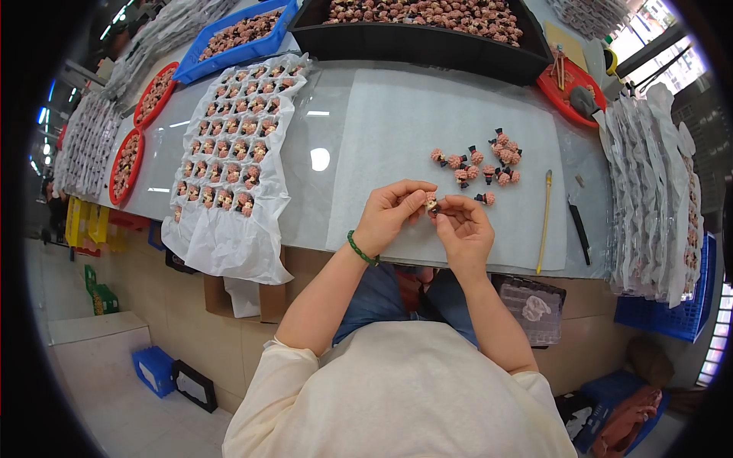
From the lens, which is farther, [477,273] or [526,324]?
[526,324]

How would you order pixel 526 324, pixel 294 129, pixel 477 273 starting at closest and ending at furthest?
1. pixel 477 273
2. pixel 294 129
3. pixel 526 324

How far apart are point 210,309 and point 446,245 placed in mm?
1159

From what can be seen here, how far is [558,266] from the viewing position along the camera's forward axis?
0.313 metres

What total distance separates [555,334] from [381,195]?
1085 mm

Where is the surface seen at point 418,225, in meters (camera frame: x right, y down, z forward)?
(0.050, -0.005, 0.332)

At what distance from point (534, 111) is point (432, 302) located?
477 mm

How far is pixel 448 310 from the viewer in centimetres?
47.8

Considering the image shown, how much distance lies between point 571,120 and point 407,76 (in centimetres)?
37.3

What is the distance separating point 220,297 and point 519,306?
4.684ft

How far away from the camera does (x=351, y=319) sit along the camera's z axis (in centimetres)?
47.2

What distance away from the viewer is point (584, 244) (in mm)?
311

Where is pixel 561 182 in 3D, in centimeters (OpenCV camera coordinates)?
(32.2, -8.3, 32.9)

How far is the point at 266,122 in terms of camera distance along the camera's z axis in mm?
339

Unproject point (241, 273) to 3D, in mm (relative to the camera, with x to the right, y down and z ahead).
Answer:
(-223, 72, 317)

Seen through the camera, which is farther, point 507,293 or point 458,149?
point 507,293

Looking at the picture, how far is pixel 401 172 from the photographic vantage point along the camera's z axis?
1.137 feet

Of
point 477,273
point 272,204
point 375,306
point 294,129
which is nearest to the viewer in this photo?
point 477,273

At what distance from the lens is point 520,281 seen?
0.916 m

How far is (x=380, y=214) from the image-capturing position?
27.3 cm

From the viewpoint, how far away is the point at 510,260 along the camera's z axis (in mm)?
323

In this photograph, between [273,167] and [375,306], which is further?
[375,306]

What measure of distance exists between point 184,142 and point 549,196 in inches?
27.95
